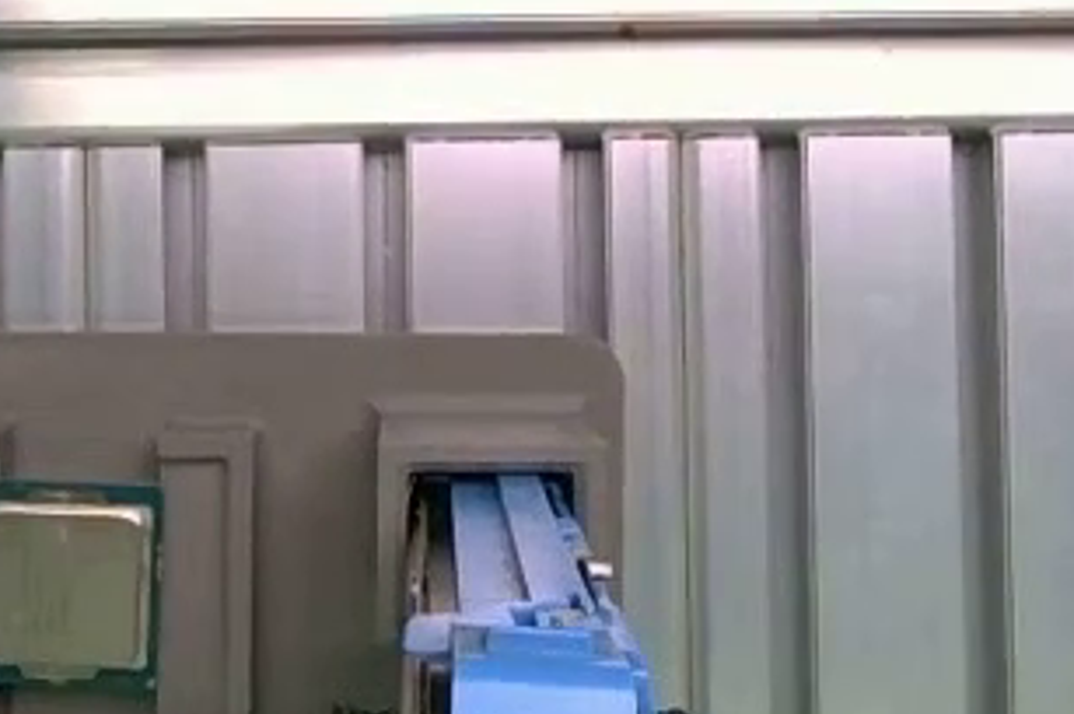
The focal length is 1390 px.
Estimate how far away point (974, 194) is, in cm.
28.1
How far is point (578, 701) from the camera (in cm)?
12.4
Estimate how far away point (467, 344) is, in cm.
26.8
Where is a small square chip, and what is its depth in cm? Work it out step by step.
Position in the image: (61, 554)
Edges: (57, 682), (62, 486)
Apparent size = sqrt((62 - 57)**2 + (682 - 486)**2) = 196 px
True size ~ 3.5 cm
Depth = focal length * true size / apparent size = 1390 * 3.5 / 196 = 24.8 cm
